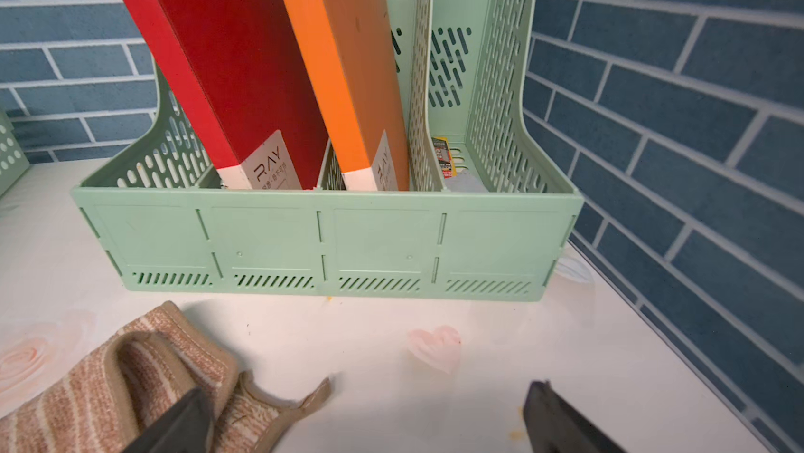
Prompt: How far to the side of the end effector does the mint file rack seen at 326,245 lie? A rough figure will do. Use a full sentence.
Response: Measured sideways from the fingers, the position of the mint file rack seen at 326,245 is 2 centimeters left.

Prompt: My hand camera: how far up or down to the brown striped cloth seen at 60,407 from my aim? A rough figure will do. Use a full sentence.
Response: In the wrist camera image, the vertical offset of the brown striped cloth seen at 60,407 from the gripper's pointing line is 7 centimeters down.

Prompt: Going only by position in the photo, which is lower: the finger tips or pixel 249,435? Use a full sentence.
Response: Pixel 249,435 is lower in the photo.

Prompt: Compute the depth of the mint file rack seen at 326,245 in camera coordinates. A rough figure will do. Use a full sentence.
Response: Seen from the camera, the mint file rack seen at 326,245 lies at a depth of 23 centimeters.

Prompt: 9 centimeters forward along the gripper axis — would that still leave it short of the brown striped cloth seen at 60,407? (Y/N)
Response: N.

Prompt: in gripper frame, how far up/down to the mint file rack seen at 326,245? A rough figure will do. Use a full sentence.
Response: The up/down move of the end effector in its own frame that lines it up with the mint file rack seen at 326,245 is 3 centimeters down.

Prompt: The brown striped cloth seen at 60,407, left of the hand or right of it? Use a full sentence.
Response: With respect to the fingers, the brown striped cloth seen at 60,407 is located on the left.

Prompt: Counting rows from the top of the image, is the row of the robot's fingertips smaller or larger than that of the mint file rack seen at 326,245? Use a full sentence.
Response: The row number is larger for the robot's fingertips.

